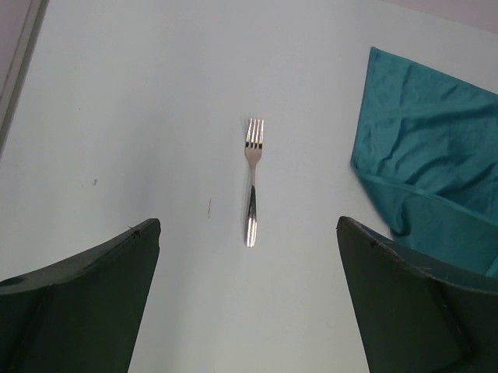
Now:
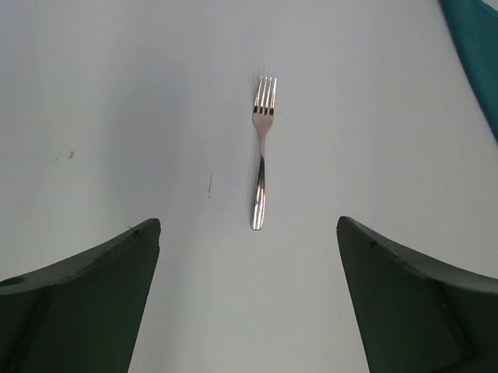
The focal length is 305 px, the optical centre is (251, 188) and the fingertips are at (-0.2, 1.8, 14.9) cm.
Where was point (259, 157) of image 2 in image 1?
[251, 184]
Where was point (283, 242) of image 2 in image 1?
[274, 257]
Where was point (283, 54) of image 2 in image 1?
[269, 102]
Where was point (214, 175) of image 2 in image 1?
[212, 199]
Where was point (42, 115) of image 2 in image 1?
[72, 150]
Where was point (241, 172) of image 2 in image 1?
[236, 197]
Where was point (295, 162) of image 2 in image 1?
[281, 188]
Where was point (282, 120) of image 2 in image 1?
[269, 154]
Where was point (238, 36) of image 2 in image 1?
[232, 89]
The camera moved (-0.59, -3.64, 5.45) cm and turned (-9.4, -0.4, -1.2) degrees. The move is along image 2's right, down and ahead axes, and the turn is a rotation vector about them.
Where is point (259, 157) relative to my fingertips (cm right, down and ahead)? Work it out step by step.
In image 1: (251, 184)
Lens distortion: small
Without the rotation = (251, 184) rotated by (9.4, 0.4, 1.2) degrees = (254, 133)
Parallax in y = 133 − 157 = -24 px
Pixels from centre = 133 − 188 = -55 px
Depth = (focal length × move down − pixels from centre × move ahead) / parallax = (305 × (-3.64) − (-55) × 5.45) / (-24) = (-1110.2 − (-299.75)) / (-24) = -810.45 / (-24) = 33.8 cm
Right of the camera = (x − centre x) × depth / focal length = (259 − 251) × 33.8 / 305 = 0.9 cm
Down from the camera = (y − centre y) × depth / focal length = (157 − 188) × 33.8 / 305 = -3.4 cm
From the fingertips = (right, down, depth) − fingertips = (0.9, -3.4, 33.8) − (-0.2, 1.8, 14.9) = (1.1, -5.2, 18.9) cm
Would the fingertips close on that exact spot? no
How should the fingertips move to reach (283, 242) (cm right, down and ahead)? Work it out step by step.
In image 1: (274, 257)
Lens distortion: small
Without the rotation = (274, 257) rotated by (9.4, 0.4, 1.2) degrees = (275, 206)
Parallax in y = 206 − 242 = -36 px
Pixels from centre = 206 − 188 = 18 px
Depth = (focal length × move down − pixels from centre × move ahead) / parallax = (305 × (-3.64) − 18 × 5.45) / (-36) = (-1110.2 − 98.1) / (-36) = -1208.3 / (-36) = 33.6 cm
Right of the camera = (x − centre x) × depth / focal length = (283 − 251) × 33.6 / 305 = 3.5 cm
Down from the camera = (y − centre y) × depth / focal length = (242 − 188) × 33.6 / 305 = 5.9 cm
From the fingertips = (right, down, depth) − fingertips = (3.5, 5.9, 33.6) − (-0.2, 1.8, 14.9) = (3.7, 4.1, 18.7) cm
Would the fingertips close on that exact spot? no
